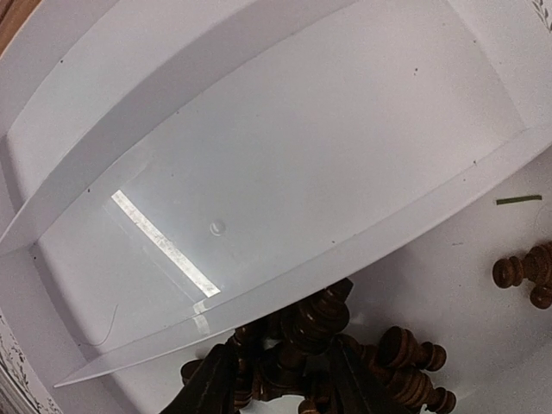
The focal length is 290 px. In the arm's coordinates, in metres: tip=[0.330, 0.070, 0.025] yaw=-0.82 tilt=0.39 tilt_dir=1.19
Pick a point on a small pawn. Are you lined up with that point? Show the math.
Small pawn: pixel (399, 351)
Going straight down, the gripper lands at: (282, 351)
Error right in the image ≈ 0.042 m
Error up in the image ≈ -0.001 m
Image right, in the arm's axes = (cos(yaw), sin(yaw)) = (cos(-0.82), sin(-0.82)) = (0.682, -0.731)
Image up, in the arm's axes = (-sin(yaw), cos(yaw)) = (0.731, 0.682)
Move = error right · image right + error up · image up = 0.042 · (0.682, -0.731) + (-0.001) · (0.731, 0.682) = (0.028, -0.031) m
Target = tip + move = (0.330, 0.070) + (0.028, -0.031) = (0.358, 0.039) m
Length of the move = √(0.028² + (-0.031)²) = 0.042 m
Lined up (within 0.02 m)? 0.042 ≥ 0.02, so no
